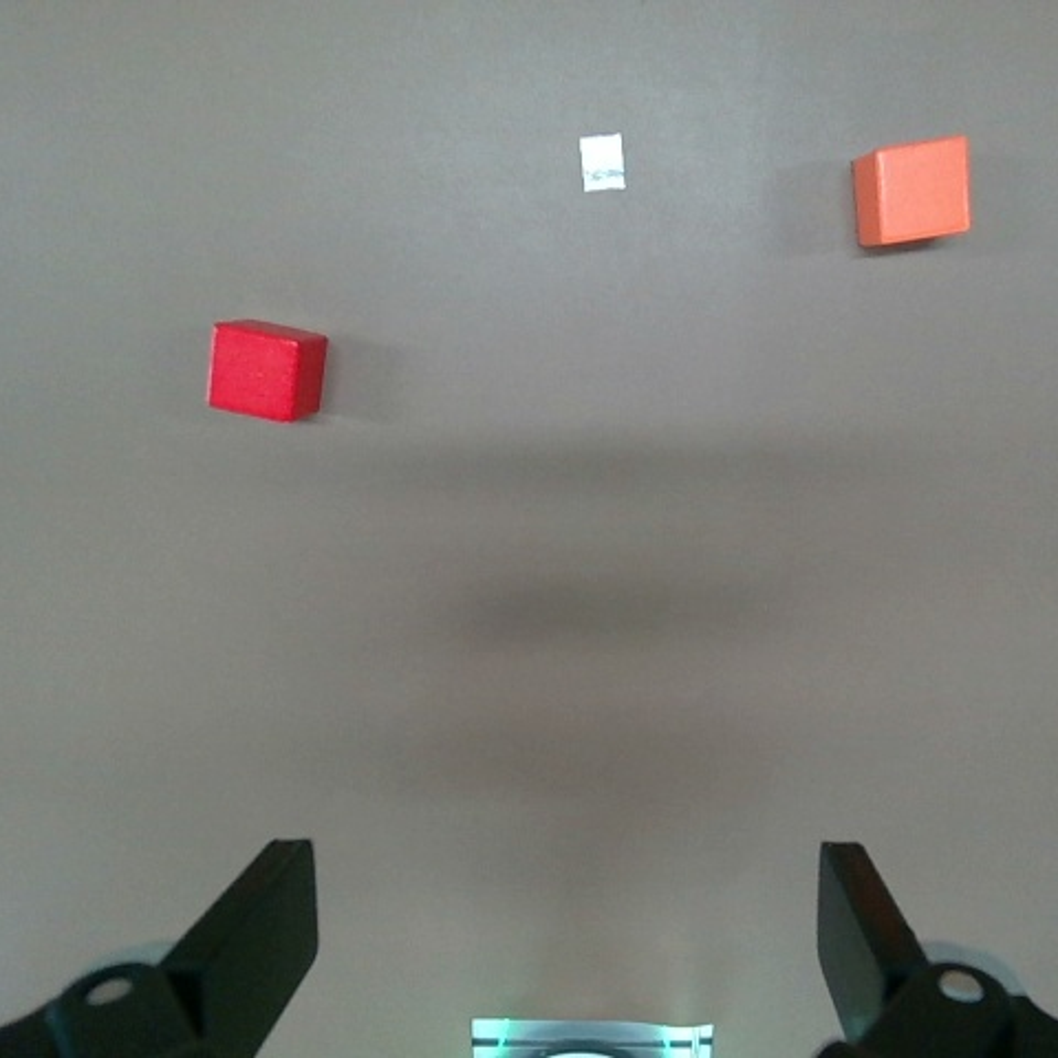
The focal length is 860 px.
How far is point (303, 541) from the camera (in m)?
0.571
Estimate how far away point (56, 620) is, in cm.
58.8
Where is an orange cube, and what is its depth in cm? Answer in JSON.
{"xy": [909, 192], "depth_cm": 46.5}
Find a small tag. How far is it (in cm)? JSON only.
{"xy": [600, 166], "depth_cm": 50.1}
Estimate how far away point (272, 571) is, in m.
0.577
